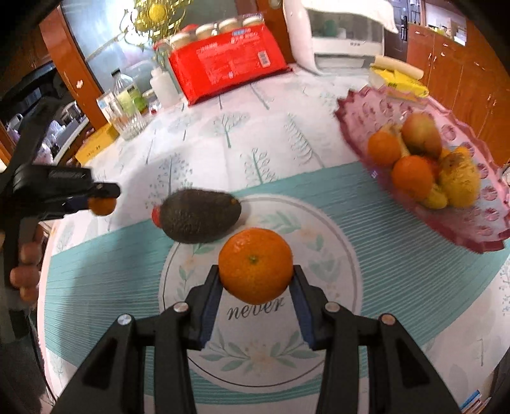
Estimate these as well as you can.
Across, is the dark avocado bigger than 0.1 metres?
=> no
What's the z-distance of the red packet from the camera? Give it in m. Tell me briefly.
=> Close to 0.347 metres.
depth of the dark avocado
Give it in m. Tell me briefly.
=> Depth: 0.170 metres.
